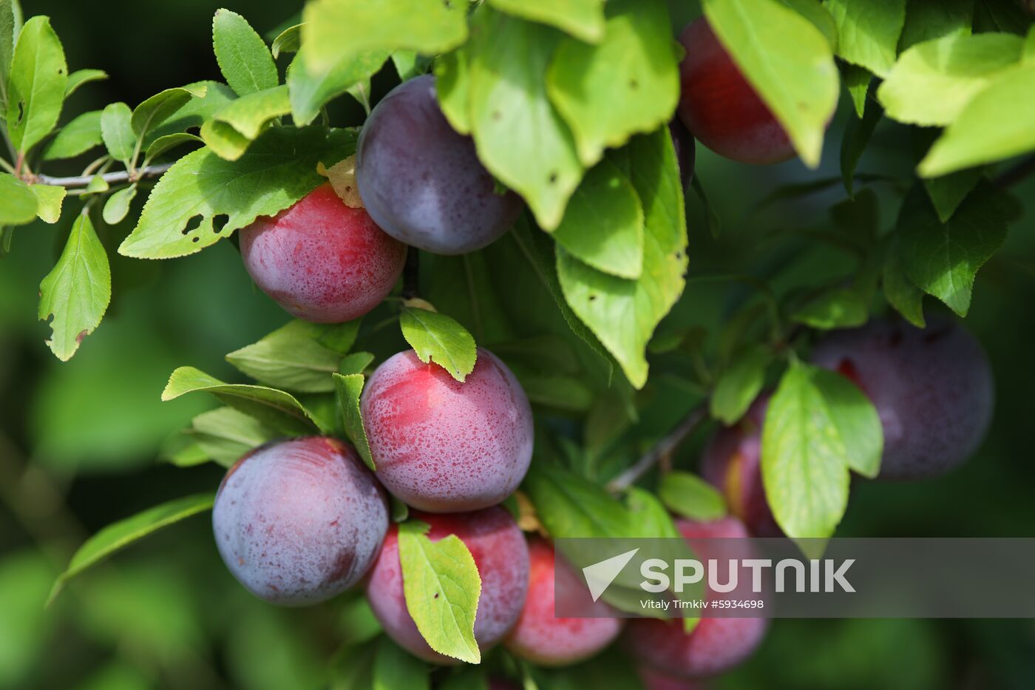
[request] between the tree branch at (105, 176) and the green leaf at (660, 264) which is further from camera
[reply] the tree branch
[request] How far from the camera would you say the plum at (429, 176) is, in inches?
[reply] Around 12.8 inches.
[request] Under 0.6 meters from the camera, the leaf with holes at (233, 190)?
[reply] yes
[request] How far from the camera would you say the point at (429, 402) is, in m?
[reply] The depth is 0.354 meters.
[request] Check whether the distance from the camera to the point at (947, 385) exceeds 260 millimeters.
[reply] yes
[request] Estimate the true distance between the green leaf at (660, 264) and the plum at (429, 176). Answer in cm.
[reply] It's about 5.6 centimeters.
